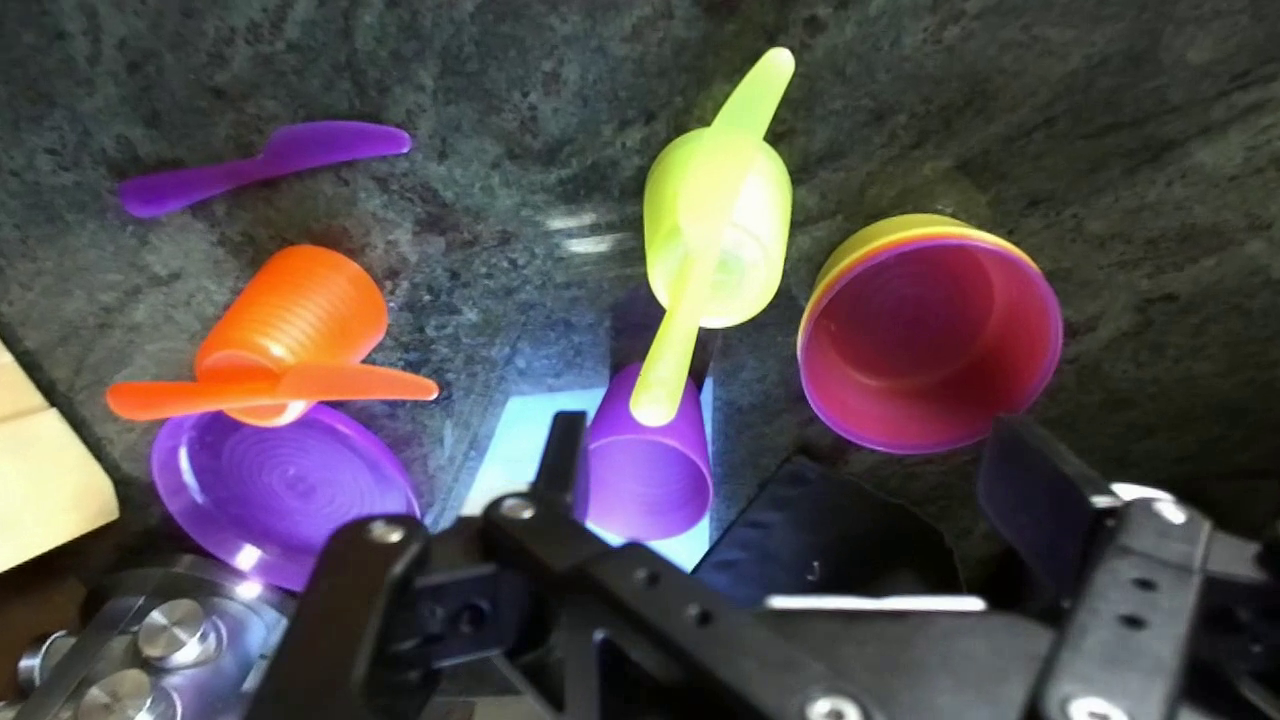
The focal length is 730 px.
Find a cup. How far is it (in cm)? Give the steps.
Position in the image: (931, 326)
Edges: (812, 294), (1045, 386)
Size in the image = sqrt((1045 - 812)^2 + (386 - 294)^2) = 251 px
Actual size: about 12.4 cm
Distance = focal length * actual size / size in the image = 730 * 12.4 / 251 = 36.1 cm
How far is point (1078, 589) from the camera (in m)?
0.091
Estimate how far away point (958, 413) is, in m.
0.384
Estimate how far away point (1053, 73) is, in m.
0.331
